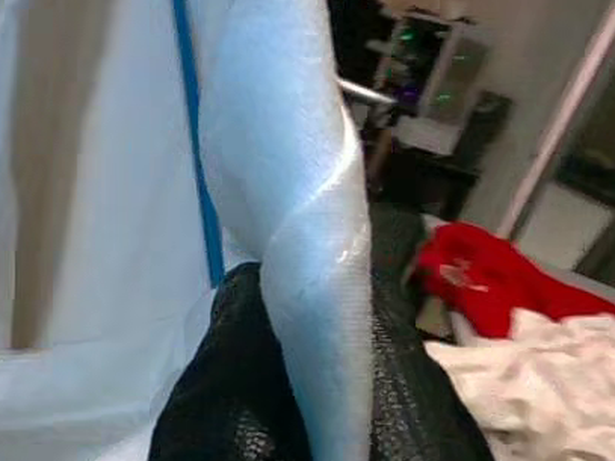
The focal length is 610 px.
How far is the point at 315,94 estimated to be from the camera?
64 millimetres

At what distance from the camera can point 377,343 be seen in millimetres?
66

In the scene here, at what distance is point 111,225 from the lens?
0.519ft

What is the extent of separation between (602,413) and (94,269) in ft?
2.100

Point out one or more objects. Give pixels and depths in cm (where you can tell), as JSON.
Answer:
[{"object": "blue wire", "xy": [192, 121]}, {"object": "shirt", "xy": [310, 303], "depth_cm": 5.9}]

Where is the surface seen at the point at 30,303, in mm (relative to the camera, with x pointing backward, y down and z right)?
(-168, 21, -79)

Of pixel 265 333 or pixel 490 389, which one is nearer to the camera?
pixel 265 333

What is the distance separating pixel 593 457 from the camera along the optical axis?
588mm

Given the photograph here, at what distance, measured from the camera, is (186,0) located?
13.5 cm

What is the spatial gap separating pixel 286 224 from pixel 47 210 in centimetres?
12.7

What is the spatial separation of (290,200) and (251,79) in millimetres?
15

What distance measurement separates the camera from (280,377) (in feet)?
0.203

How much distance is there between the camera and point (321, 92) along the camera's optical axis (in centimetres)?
6.4

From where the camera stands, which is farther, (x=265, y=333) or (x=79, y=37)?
(x=79, y=37)

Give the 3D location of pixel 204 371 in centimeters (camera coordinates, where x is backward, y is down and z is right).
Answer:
(-6.4, 1.5, -1.1)

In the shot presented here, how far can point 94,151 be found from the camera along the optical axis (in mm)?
164
